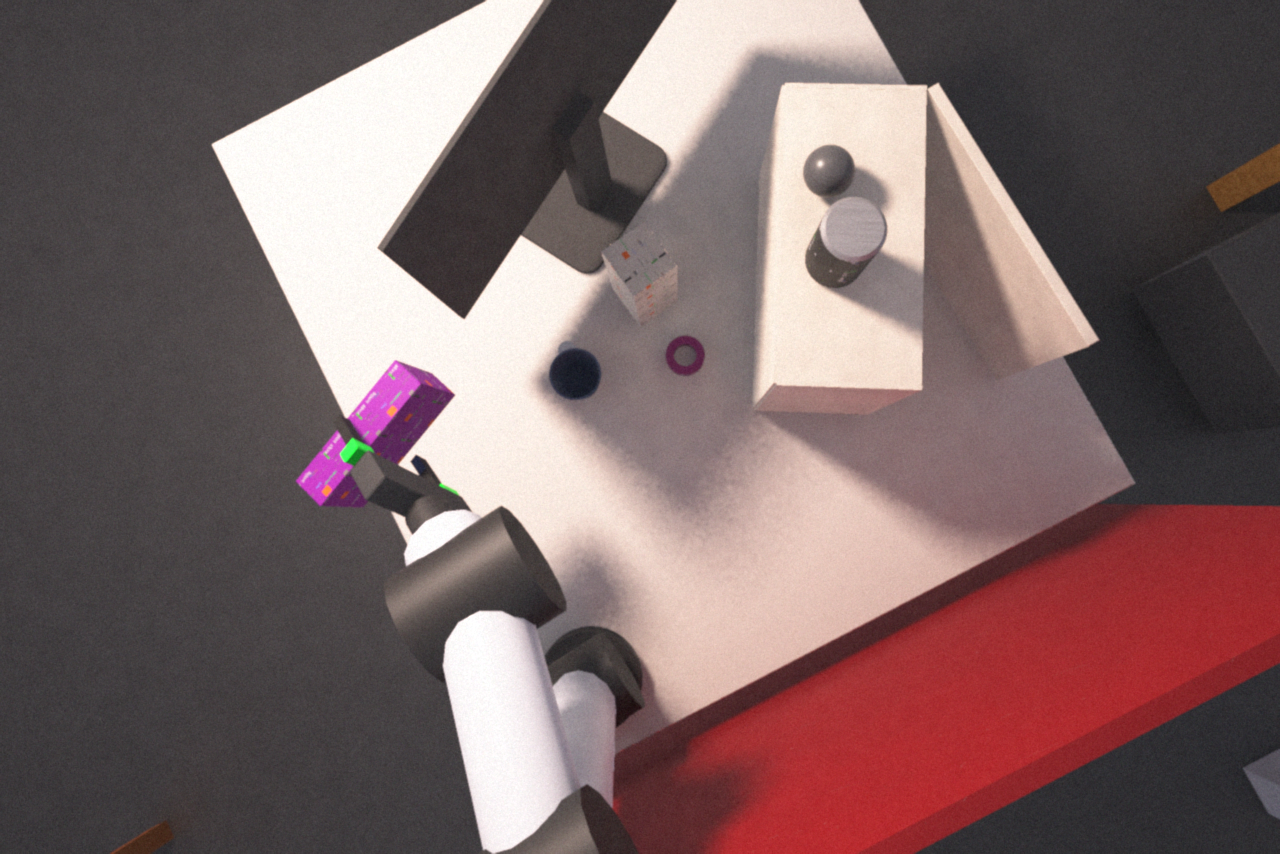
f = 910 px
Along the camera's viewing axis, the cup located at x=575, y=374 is 1.3 m out.
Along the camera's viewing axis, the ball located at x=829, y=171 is 1.0 m out.
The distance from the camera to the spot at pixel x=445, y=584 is 0.8 m.
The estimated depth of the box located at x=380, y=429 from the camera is 1.0 m.
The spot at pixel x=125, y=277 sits 2.3 m from the camera.
